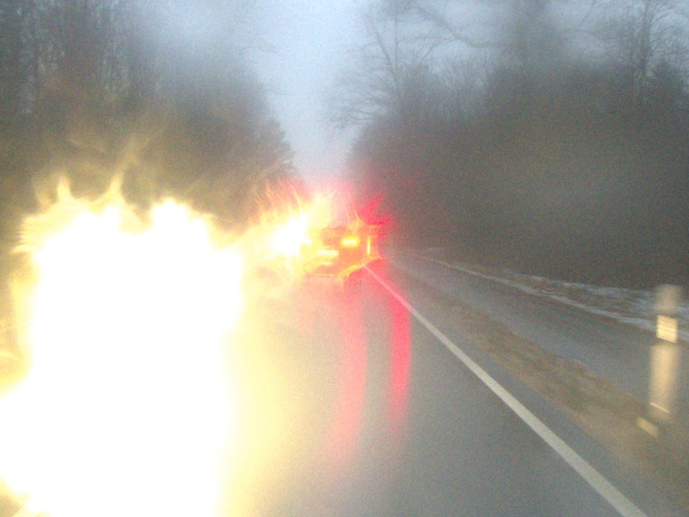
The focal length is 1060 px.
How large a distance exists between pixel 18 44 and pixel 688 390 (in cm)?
3650

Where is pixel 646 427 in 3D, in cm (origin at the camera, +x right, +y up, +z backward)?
(241, -128, -848)

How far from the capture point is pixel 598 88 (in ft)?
209

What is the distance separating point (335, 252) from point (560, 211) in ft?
66.8

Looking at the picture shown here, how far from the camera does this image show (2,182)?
38977 millimetres

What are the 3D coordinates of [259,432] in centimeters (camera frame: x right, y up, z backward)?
(-65, -126, -814)

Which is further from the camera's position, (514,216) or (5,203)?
(514,216)

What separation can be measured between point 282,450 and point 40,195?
42.1m

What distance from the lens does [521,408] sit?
30.3 ft

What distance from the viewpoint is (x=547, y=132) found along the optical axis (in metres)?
45.0

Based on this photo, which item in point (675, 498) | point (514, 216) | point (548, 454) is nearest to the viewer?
point (675, 498)

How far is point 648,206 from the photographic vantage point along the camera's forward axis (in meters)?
8.49

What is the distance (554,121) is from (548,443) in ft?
125

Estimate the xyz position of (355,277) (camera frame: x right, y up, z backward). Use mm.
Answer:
(274, -456, -25978)

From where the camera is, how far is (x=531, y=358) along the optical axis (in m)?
12.8

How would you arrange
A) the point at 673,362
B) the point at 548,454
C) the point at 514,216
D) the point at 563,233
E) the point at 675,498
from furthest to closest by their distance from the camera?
1. the point at 514,216
2. the point at 563,233
3. the point at 673,362
4. the point at 548,454
5. the point at 675,498

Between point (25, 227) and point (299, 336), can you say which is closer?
point (299, 336)

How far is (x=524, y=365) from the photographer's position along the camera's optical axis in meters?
12.2

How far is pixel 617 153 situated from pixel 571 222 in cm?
388

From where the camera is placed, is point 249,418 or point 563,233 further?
point 563,233

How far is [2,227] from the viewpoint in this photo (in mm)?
38912

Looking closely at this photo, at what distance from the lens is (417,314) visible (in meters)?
19.3

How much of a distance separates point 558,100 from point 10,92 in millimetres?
22318
